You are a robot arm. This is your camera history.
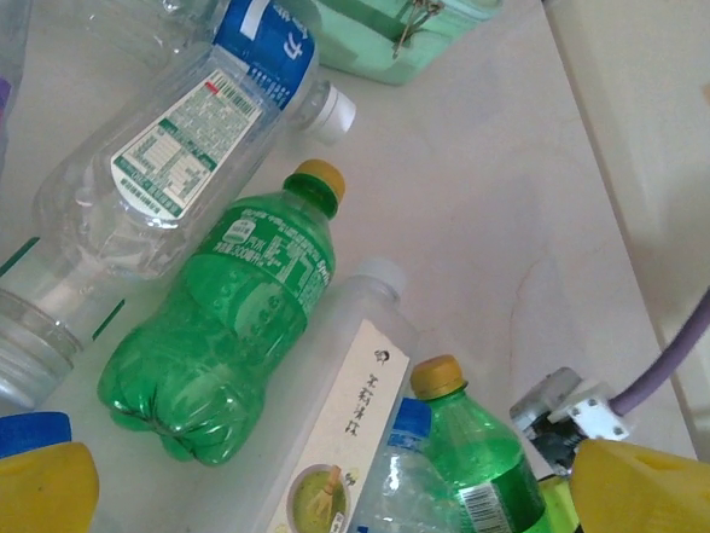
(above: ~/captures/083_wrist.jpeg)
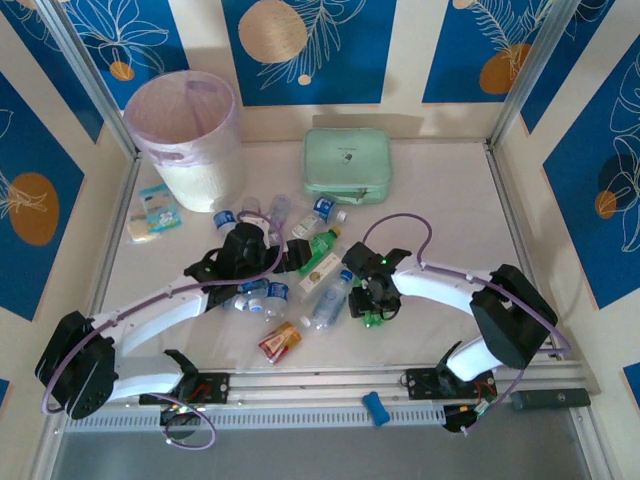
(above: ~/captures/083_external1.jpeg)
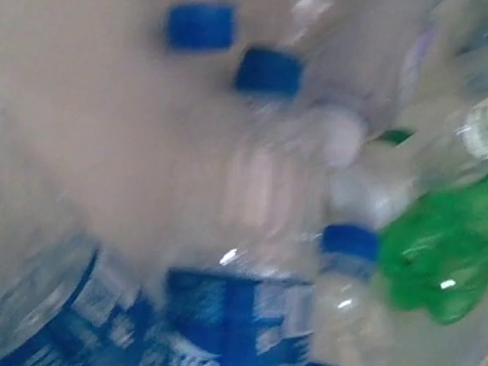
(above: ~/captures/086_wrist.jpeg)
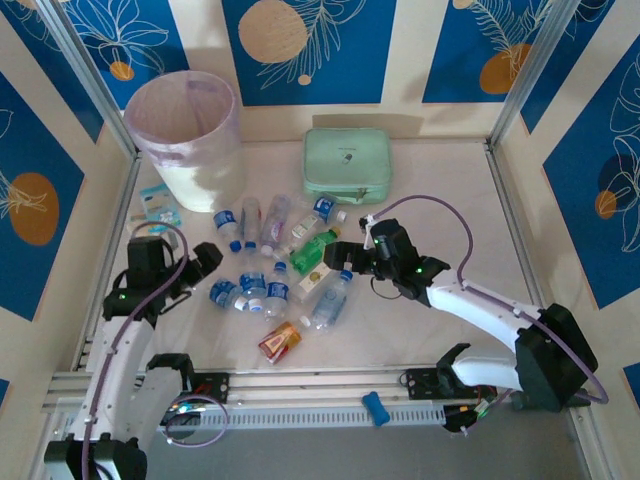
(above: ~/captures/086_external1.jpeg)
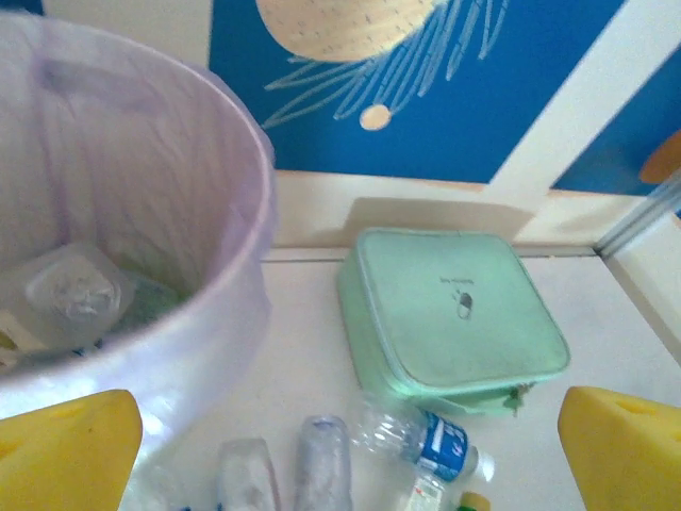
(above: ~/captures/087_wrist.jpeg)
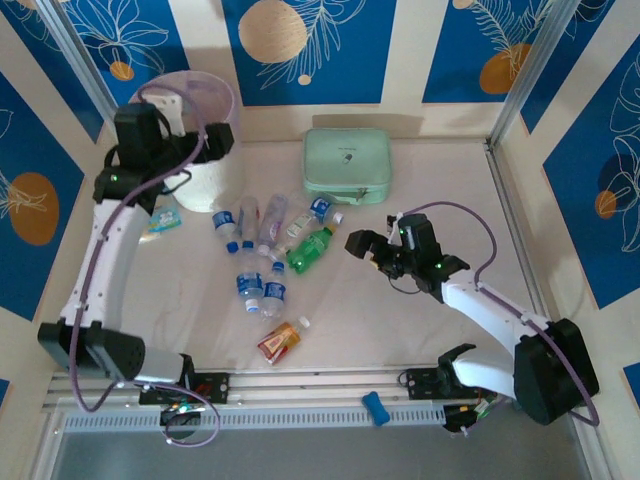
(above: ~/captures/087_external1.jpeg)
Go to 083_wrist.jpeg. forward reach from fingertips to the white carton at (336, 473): 69 millimeters
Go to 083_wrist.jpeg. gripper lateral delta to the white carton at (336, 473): 3 millimeters right
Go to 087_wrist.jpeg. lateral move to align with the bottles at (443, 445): 101 millimeters right
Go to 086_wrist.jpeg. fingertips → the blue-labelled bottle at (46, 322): 91 millimeters
